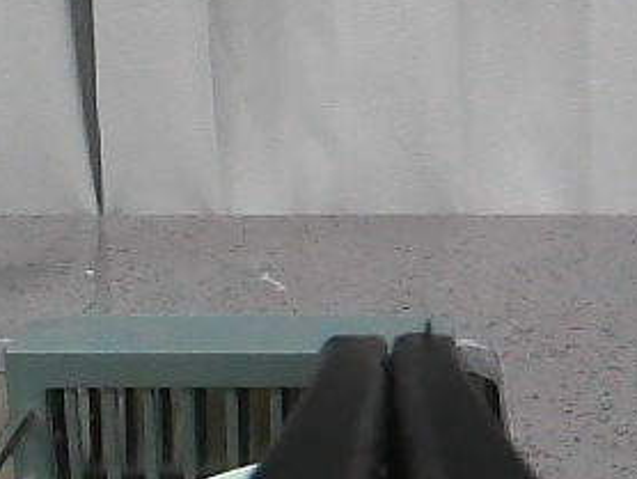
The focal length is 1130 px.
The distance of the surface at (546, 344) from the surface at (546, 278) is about 7.4 centimetres.
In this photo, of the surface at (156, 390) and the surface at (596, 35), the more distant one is the surface at (596, 35).
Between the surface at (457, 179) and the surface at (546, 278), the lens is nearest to the surface at (546, 278).
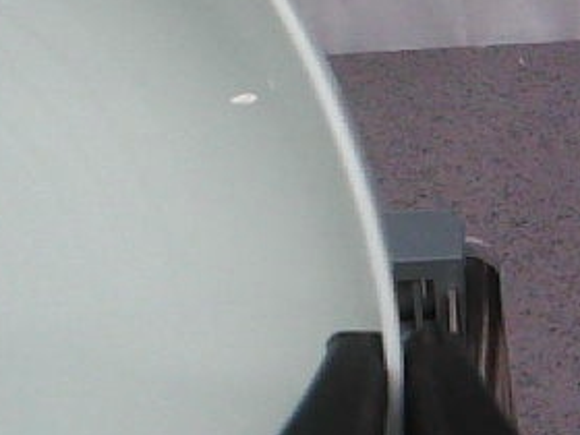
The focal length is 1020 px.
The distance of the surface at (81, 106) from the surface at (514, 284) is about 40.7 centimetres.
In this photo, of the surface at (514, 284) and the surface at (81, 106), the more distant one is the surface at (514, 284).
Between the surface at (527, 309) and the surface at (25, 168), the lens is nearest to the surface at (25, 168).
